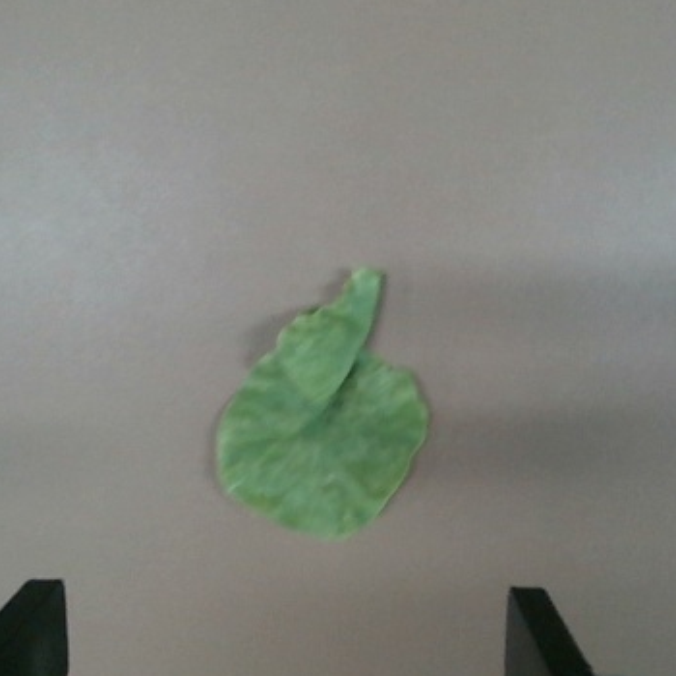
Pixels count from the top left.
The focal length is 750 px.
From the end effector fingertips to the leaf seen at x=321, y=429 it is 24.2 cm.
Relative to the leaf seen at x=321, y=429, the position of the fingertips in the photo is lower.
